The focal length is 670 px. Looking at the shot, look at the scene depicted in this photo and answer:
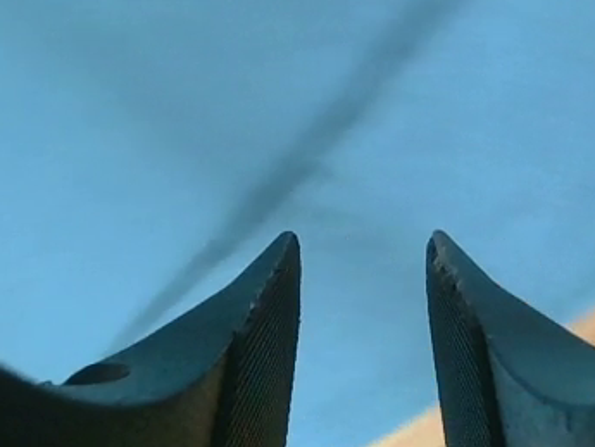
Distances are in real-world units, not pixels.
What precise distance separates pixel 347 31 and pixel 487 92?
0.055 m

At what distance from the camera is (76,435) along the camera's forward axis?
0.150 feet

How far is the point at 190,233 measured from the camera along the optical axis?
0.299m

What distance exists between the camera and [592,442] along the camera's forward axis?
4.7 centimetres

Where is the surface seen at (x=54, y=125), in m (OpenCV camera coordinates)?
(-0.096, -0.040, 0.274)

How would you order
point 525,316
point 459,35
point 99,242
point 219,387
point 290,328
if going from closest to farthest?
point 219,387, point 525,316, point 290,328, point 459,35, point 99,242

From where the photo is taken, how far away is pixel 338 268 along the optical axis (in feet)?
0.977

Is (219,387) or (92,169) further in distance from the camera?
(92,169)

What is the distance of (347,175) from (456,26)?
0.245ft

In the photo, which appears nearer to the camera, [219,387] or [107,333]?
[219,387]

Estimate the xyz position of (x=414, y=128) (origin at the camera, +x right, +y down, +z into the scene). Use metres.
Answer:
(0.044, -0.036, 0.247)

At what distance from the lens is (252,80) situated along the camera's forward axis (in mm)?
246

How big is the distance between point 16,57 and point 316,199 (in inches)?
4.99

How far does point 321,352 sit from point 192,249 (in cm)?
8.3

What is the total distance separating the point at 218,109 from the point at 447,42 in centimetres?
9.0

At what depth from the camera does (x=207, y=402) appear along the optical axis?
0.066 meters

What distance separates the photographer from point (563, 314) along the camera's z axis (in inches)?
11.62

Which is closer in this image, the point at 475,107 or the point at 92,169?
the point at 475,107

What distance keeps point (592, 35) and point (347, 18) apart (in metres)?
0.084

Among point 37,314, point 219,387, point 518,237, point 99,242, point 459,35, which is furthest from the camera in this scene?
point 37,314

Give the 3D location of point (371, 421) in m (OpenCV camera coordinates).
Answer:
(0.040, 0.105, 0.364)

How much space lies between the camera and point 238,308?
100mm

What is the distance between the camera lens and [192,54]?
0.244 meters
